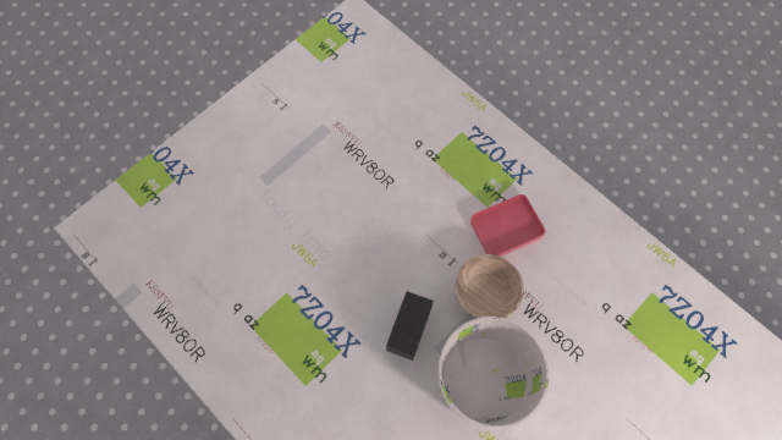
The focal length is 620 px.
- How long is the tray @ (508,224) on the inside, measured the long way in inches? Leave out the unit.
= 4
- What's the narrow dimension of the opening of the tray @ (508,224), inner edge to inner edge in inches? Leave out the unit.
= 3
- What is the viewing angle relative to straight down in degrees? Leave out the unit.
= 21
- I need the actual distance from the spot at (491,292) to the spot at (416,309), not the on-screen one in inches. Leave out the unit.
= 5
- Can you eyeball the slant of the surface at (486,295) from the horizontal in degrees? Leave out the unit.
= 0
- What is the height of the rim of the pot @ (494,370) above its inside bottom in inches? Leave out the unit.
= 3
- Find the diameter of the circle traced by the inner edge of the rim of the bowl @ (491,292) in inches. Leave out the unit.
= 4
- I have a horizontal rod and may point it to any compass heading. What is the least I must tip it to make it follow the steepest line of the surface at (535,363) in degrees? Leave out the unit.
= 85
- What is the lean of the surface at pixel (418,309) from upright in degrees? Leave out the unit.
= 90
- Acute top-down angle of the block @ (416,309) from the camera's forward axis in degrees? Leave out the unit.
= 20
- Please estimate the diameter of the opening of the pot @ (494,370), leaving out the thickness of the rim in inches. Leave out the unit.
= 5
